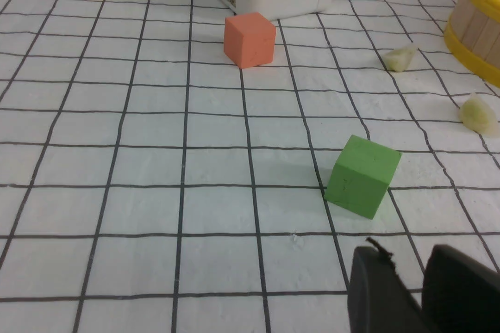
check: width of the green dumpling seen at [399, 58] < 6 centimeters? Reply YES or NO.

YES

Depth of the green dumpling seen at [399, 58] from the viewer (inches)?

16.8 inches

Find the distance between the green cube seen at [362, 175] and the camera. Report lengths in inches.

10.2 inches

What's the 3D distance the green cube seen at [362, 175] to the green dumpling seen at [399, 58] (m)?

0.221 meters

